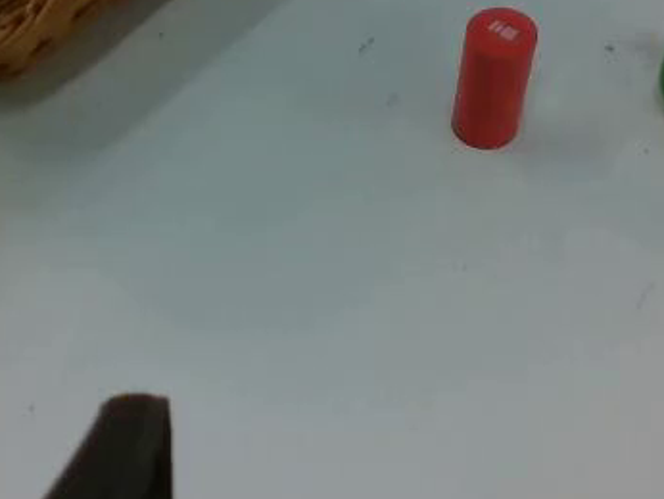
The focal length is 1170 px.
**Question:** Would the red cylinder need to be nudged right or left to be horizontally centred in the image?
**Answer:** left

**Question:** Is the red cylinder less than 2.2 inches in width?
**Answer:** Yes.

